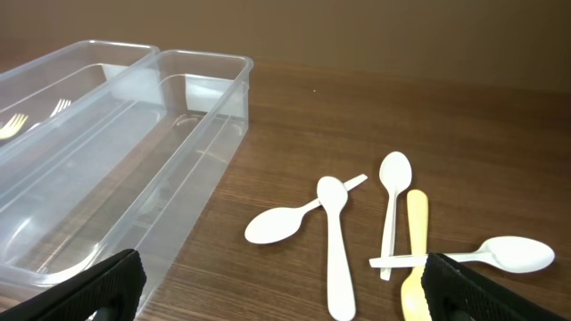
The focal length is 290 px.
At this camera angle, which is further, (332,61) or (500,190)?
(332,61)

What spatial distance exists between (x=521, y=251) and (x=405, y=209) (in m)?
0.104

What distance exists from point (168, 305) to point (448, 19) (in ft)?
1.909

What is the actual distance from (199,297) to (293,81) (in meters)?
0.407

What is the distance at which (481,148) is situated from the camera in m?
0.398

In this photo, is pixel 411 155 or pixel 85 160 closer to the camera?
pixel 85 160

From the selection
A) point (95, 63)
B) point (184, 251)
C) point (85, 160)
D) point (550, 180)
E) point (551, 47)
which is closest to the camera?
point (184, 251)

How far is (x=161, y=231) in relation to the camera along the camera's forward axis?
0.230 metres

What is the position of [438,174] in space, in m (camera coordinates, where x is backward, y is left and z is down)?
(-0.357, -0.193, 0.018)

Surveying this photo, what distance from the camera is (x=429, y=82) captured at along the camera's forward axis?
54.9 centimetres

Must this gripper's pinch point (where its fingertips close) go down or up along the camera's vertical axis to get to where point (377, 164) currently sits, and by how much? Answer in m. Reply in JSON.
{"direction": "up", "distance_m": 0.029}

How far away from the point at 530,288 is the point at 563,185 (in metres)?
0.179

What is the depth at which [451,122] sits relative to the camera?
44.6 centimetres

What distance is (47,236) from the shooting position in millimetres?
276

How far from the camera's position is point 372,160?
0.373 meters

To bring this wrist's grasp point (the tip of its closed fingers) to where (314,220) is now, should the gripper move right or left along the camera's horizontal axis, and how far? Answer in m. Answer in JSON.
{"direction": "right", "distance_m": 0.033}

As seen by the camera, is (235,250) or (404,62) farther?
(404,62)

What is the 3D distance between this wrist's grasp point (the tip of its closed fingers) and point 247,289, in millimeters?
169

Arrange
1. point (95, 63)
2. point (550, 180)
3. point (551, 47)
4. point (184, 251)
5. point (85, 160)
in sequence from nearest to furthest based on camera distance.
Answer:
point (184, 251) < point (85, 160) < point (550, 180) < point (95, 63) < point (551, 47)

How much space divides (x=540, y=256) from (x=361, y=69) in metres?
0.427

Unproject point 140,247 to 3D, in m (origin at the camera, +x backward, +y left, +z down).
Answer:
(-0.206, 0.102, 0.063)

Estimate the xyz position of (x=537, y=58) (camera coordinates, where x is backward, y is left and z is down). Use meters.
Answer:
(-0.504, -0.447, -0.178)

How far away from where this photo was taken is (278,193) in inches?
12.87

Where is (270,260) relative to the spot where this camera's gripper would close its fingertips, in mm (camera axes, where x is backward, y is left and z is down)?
(-169, 11, 58)

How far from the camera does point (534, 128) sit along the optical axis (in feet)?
1.437

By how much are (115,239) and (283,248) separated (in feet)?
0.479

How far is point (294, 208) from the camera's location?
31.1 cm
